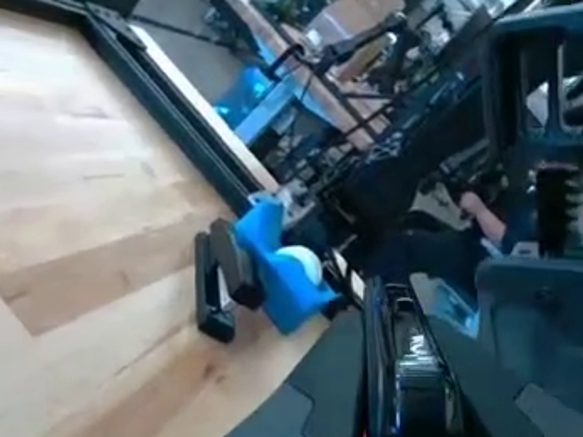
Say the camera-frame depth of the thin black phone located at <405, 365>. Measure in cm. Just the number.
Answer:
7.7
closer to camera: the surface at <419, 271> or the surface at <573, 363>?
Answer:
surface at <573, 363>
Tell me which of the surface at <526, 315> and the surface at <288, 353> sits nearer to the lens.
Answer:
surface at <526, 315>
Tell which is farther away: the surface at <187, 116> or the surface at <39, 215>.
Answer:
surface at <187, 116>
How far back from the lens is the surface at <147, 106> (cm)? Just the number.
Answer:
65.8
